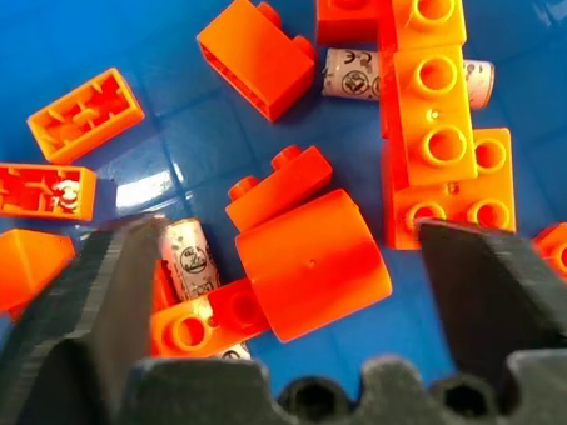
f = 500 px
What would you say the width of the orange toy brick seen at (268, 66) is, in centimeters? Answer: roughly 2.1 cm
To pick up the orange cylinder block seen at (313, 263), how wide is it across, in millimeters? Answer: I'd put it at 29 mm.
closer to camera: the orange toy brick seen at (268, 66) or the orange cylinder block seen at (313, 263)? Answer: The orange cylinder block is nearer.
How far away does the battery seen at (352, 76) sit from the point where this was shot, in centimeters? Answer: 13.6 cm, roughly.
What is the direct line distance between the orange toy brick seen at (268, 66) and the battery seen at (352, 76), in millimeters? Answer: ~23 mm
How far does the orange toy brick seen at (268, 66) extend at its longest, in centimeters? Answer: Roughly 3.2 cm.
